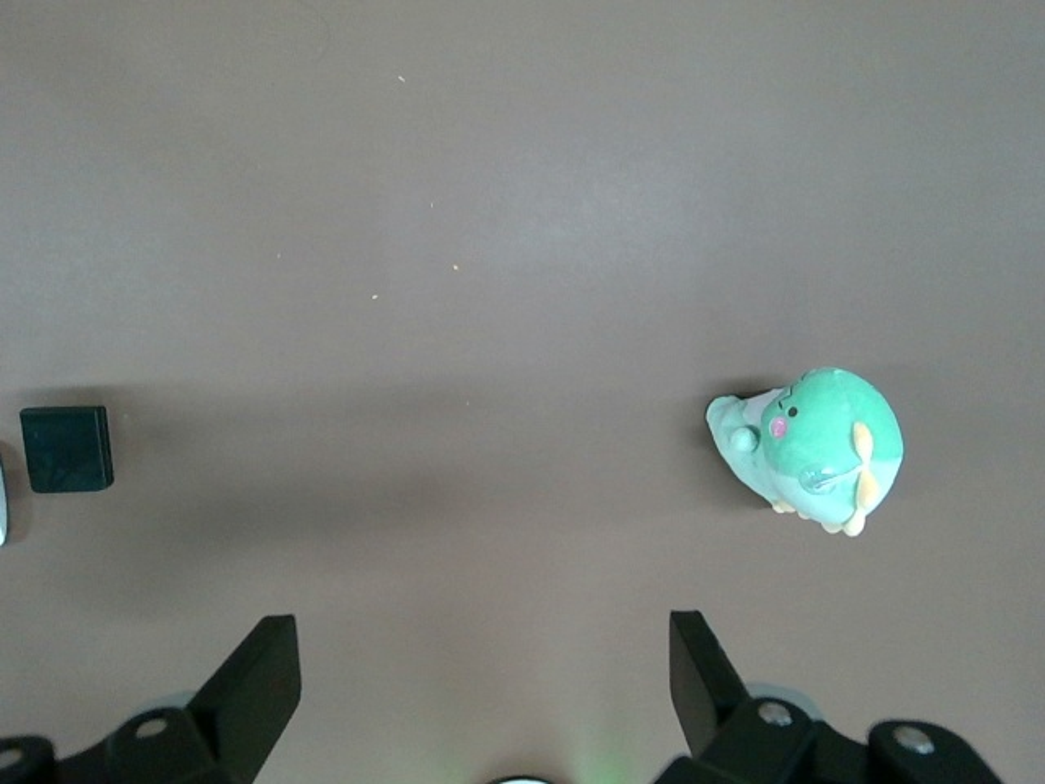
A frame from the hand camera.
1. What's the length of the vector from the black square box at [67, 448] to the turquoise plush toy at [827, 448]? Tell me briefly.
I'd say 68.1 cm.
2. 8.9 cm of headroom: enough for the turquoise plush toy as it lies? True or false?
False
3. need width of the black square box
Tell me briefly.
Something like 7.7 cm.
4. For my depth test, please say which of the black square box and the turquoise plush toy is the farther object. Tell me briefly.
Probably the black square box.
